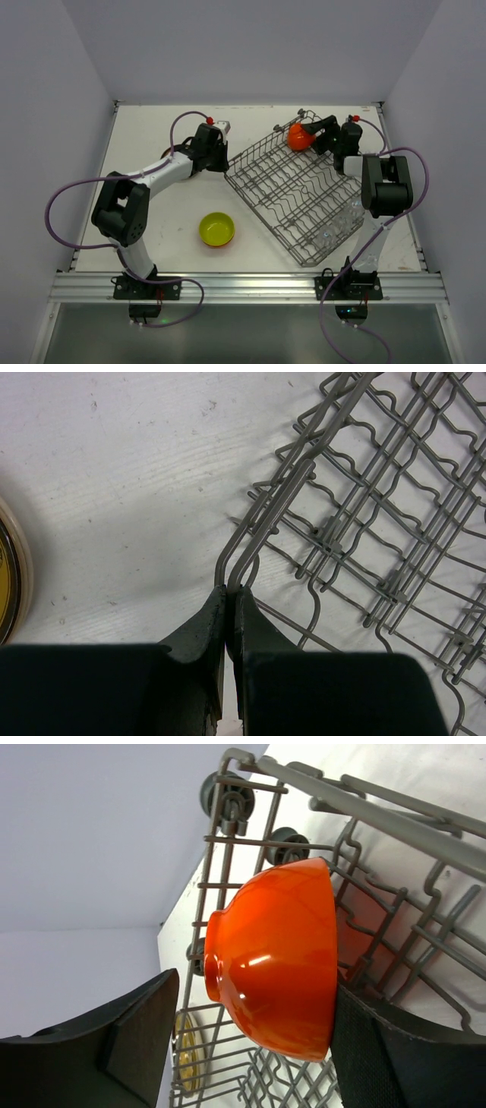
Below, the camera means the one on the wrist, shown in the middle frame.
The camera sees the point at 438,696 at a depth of 0.300 metres.
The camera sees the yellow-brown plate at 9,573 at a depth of 0.164 metres.
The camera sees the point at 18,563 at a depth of 0.166 metres.
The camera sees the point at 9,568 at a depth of 0.164 metres.
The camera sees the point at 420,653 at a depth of 0.285 metres.
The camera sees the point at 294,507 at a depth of 0.223 metres.
